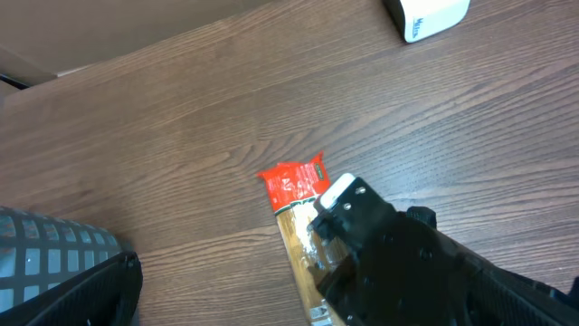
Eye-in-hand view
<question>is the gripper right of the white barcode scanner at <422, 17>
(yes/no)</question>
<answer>No.</answer>
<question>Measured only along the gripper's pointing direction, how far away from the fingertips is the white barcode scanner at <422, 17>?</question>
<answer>The white barcode scanner at <422, 17> is 14.4 in ahead.</answer>
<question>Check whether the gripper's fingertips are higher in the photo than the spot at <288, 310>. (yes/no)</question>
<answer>Yes.</answer>
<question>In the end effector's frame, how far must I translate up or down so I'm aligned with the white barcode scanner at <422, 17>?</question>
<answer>The TCP, moving up or down in the end effector's frame to center on the white barcode scanner at <422, 17>, needs to go 3.0 in up.</answer>
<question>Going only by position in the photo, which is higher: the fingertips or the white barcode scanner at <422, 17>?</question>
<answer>The white barcode scanner at <422, 17> is higher in the photo.</answer>
